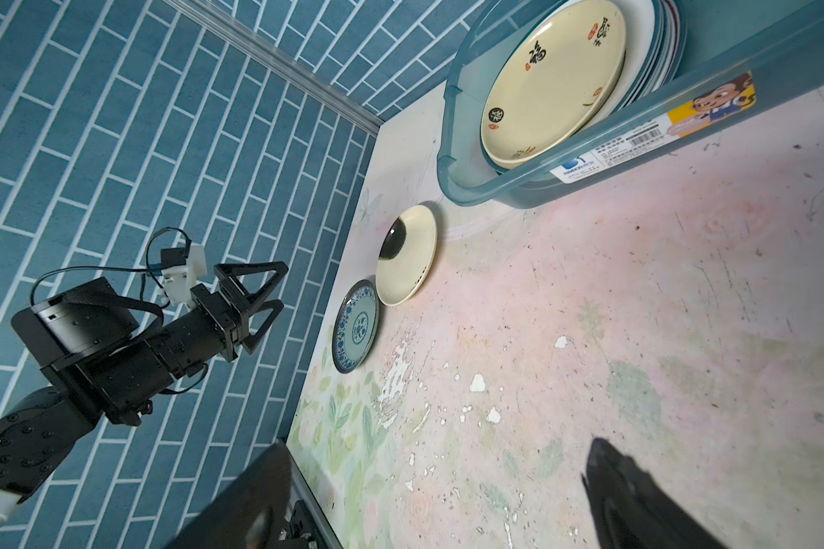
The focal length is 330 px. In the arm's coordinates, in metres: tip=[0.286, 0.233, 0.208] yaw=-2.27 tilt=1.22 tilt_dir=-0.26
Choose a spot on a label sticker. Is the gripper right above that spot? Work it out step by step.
Label sticker: at (732, 97)
Going straight down, the gripper lands at: (677, 471)
Gap right in the picture ~ 0.109 m
Gap up in the picture ~ 0.183 m
Picture right, in the arm's axes = (cos(yaw), sin(yaw)) = (cos(-2.27), sin(-2.27)) = (-0.644, -0.765)
Picture up, in the arm's axes = (-sin(yaw), cos(yaw)) = (0.765, -0.644)
Move = gap right * picture right + gap up * picture up = 0.109 * (-0.644, -0.765) + 0.183 * (0.765, -0.644) = (0.070, -0.201) m
Target = tip + move = (0.286, 0.233) + (0.070, -0.201) = (0.356, 0.032) m
Length of the move = sqrt(0.070**2 + (-0.201)**2) = 0.213 m
Lined up (within 0.02 m)? 0.213 >= 0.02, so no
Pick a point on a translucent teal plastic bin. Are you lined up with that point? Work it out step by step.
Translucent teal plastic bin: at (794, 24)
Going straight down, the gripper lands at: (677, 471)
Gap right in the picture ~ 0.134 m
Gap up in the picture ~ 0.168 m
Picture right, in the arm's axes = (cos(yaw), sin(yaw)) = (cos(-2.27), sin(-2.27)) = (-0.644, -0.765)
Picture up, in the arm's axes = (-sin(yaw), cos(yaw)) = (0.765, -0.644)
Move = gap right * picture right + gap up * picture up = 0.134 * (-0.644, -0.765) + 0.168 * (0.765, -0.644) = (0.042, -0.211) m
Target = tip + move = (0.286, 0.233) + (0.042, -0.211) = (0.328, 0.022) m
Length of the move = sqrt(0.042**2 + (-0.211)**2) = 0.215 m
Lined up (within 0.02 m)? 0.215 >= 0.02, so no
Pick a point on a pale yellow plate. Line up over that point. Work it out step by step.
Pale yellow plate: at (556, 80)
Going straight down, the gripper lands at: (677, 471)
Gap right in the picture ~ 0.019 m, ignoring height (the point only appears left of the landing spot because of the viewpoint)
Gap up in the picture ~ 0.309 m
Picture right, in the arm's axes = (cos(yaw), sin(yaw)) = (cos(-2.27), sin(-2.27)) = (-0.644, -0.765)
Picture up, in the arm's axes = (-sin(yaw), cos(yaw)) = (0.765, -0.644)
Move = gap right * picture right + gap up * picture up = 0.019 * (-0.644, -0.765) + 0.309 * (0.765, -0.644) = (0.224, -0.214) m
Target = tip + move = (0.286, 0.233) + (0.224, -0.214) = (0.510, 0.019) m
Length of the move = sqrt(0.224**2 + (-0.214)**2) = 0.310 m
Already lined up (within 0.02 m)? 0.310 >= 0.02, so no
